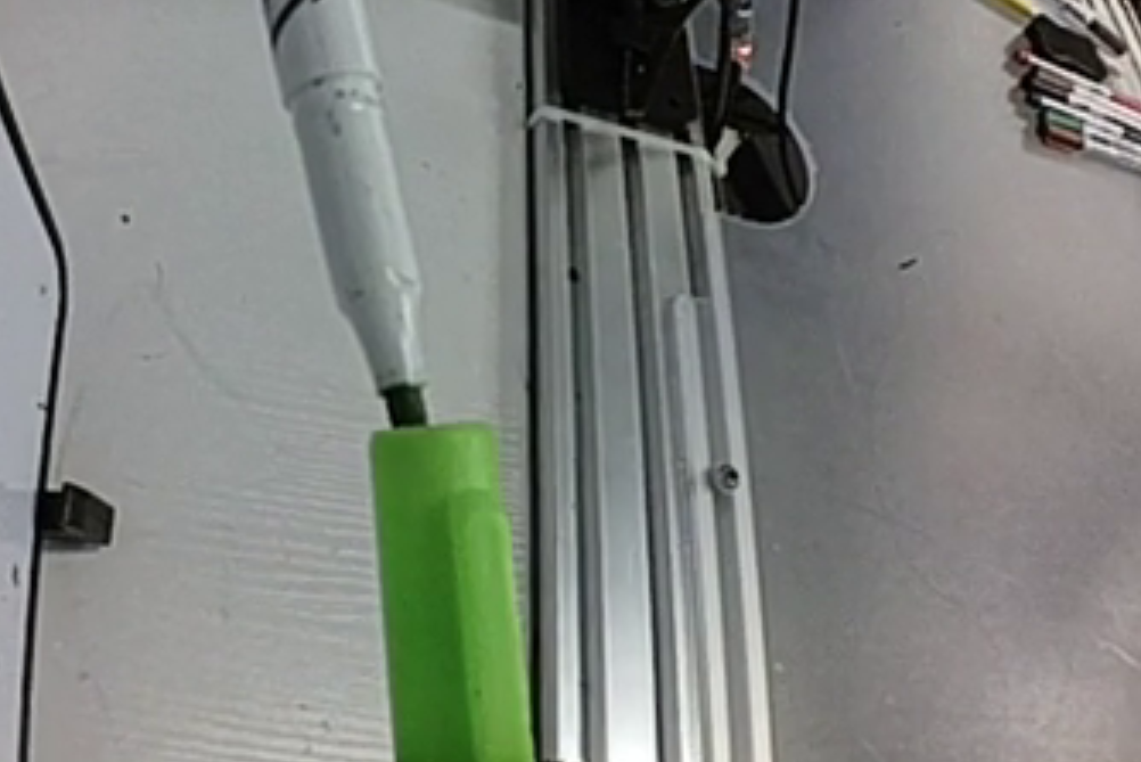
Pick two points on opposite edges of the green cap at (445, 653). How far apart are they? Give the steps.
Actual span ≈ 1.1 cm
Opposite edges: (386, 659), (522, 646)
Apparent span = √((522 − 386)² + (659 − 646)²) = 137 px
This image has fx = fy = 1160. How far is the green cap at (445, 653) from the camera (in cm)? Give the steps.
Depth = focal length × actual span ÷ apparent span = 1160 × 1.1 ÷ 137 = 9.3 cm
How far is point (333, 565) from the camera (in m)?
0.381
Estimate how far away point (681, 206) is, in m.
0.530
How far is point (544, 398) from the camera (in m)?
0.447
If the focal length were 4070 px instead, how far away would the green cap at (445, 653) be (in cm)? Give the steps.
Depth = focal length × actual span ÷ apparent span = 4070 × 1.1 ÷ 137 = 32.7 cm
